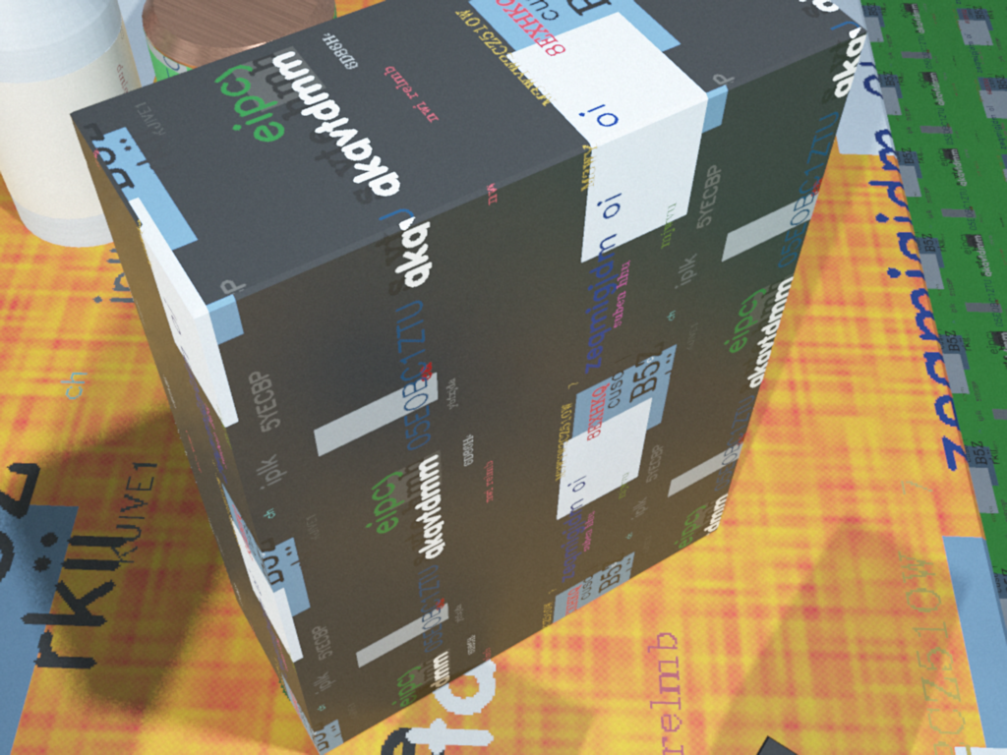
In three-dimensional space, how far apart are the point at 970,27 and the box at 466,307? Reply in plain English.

The estimated distance from the box at 466,307 to the point at 970,27 is 177.6 cm.

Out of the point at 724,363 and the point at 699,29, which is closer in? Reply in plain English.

Between the point at 724,363 and the point at 699,29, the lens is nearest to the point at 699,29.

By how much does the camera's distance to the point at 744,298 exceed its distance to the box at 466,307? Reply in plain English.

The depth of the point at 744,298 minus the depth of the box at 466,307 comes out to 5.9 cm.

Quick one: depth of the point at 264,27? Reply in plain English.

The depth of the point at 264,27 is 33.1 cm.

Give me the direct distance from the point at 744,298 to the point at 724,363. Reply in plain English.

A straight line from the point at 744,298 to the point at 724,363 would be 2.4 cm long.

